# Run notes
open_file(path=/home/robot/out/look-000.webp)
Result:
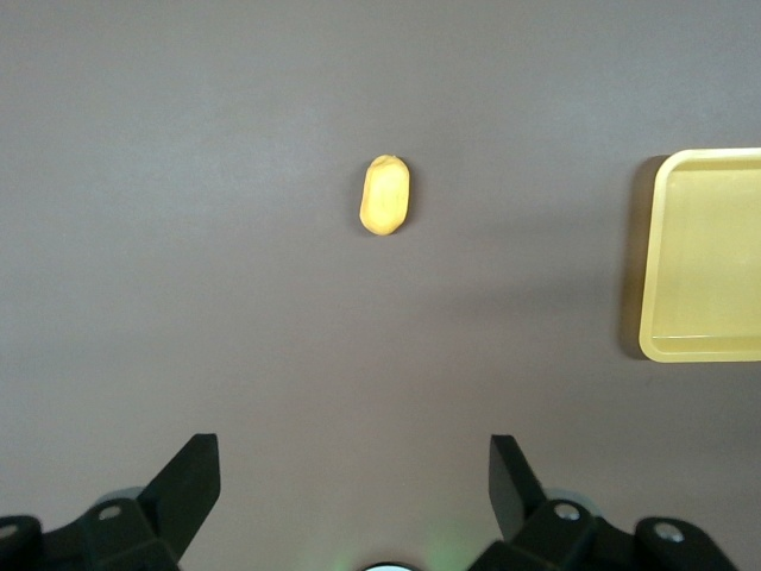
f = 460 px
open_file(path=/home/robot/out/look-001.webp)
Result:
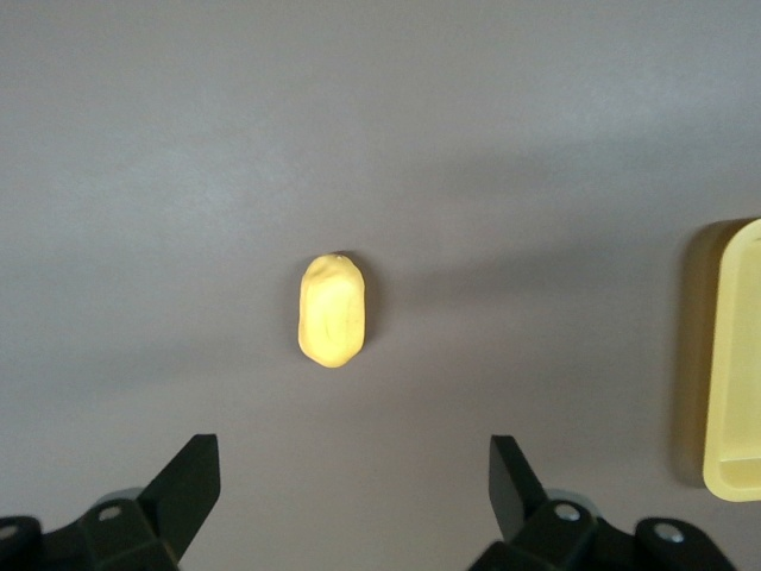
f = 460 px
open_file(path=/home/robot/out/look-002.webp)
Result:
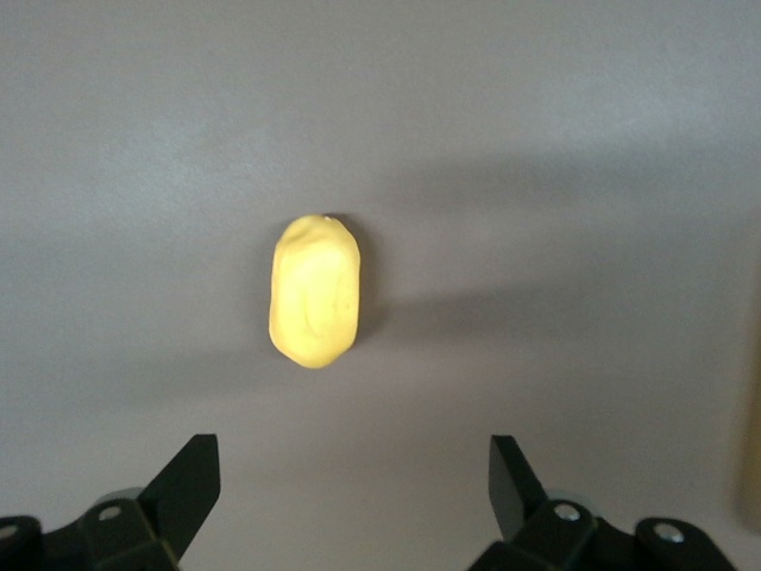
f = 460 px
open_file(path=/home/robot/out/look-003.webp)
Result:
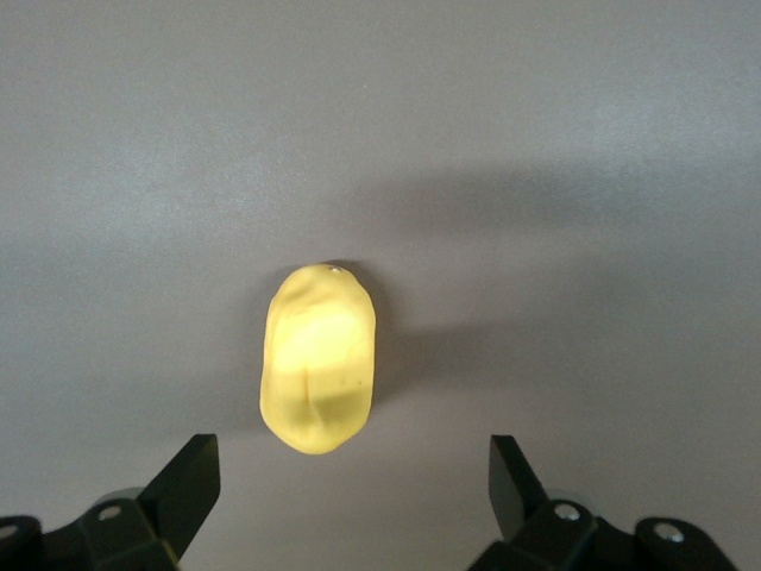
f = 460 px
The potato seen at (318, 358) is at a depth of 7.7 inches.
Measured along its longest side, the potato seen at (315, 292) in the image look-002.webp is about 3.4 inches.
